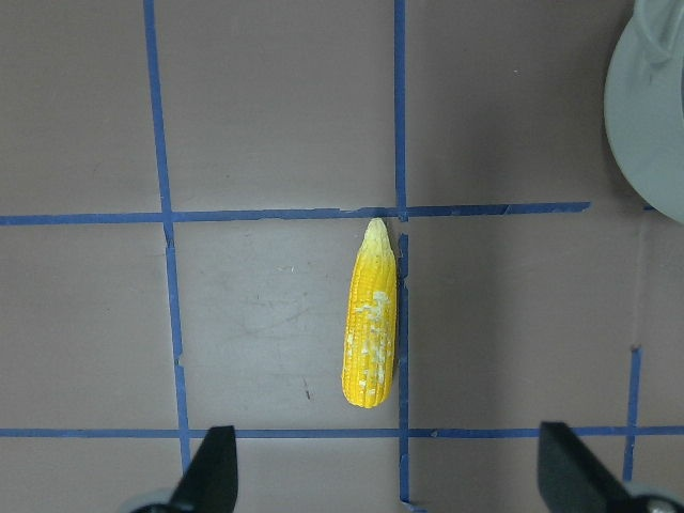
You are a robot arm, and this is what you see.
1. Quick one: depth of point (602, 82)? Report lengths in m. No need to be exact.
0.47
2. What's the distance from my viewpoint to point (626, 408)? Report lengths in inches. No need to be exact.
21
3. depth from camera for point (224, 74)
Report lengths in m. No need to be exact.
0.49
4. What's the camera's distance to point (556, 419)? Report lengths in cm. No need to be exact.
53
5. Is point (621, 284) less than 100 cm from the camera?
Yes
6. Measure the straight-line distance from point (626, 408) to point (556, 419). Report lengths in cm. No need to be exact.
7
